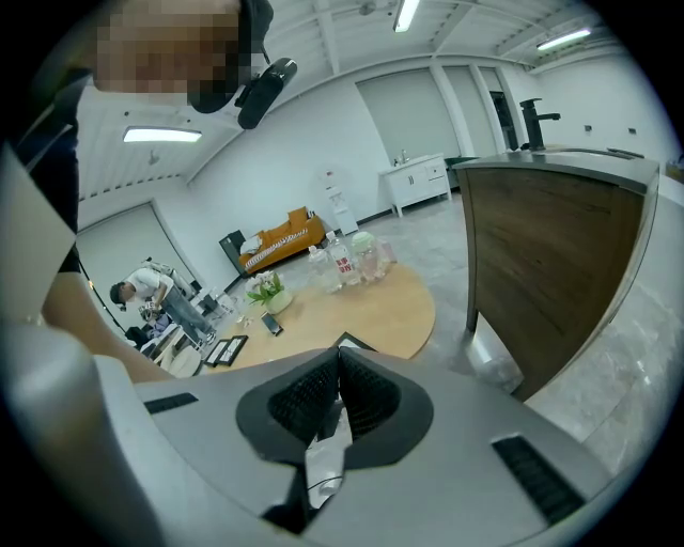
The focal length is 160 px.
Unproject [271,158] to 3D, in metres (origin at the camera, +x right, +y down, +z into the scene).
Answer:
(-1.315, -2.107, 2.556)

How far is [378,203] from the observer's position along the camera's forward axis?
2.888 meters

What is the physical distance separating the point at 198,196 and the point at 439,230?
4824 millimetres

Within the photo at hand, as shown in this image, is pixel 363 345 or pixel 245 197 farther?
pixel 245 197

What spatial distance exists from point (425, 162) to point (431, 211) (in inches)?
30.51

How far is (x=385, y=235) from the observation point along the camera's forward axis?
2144 mm

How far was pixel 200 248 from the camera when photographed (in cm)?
282.9

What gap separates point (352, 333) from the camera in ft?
1.439

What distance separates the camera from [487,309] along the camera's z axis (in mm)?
468

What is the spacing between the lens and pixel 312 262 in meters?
0.600

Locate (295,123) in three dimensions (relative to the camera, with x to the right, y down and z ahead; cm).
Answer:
(-82.5, -262.8, 223.8)

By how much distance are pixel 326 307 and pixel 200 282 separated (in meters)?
3.609

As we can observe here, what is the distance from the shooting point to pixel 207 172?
262.2cm

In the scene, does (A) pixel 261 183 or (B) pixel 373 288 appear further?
(A) pixel 261 183

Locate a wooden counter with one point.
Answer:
(555, 267)

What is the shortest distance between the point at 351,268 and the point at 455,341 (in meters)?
0.628

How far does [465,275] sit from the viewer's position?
3.158 feet

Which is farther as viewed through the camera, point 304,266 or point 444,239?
point 304,266
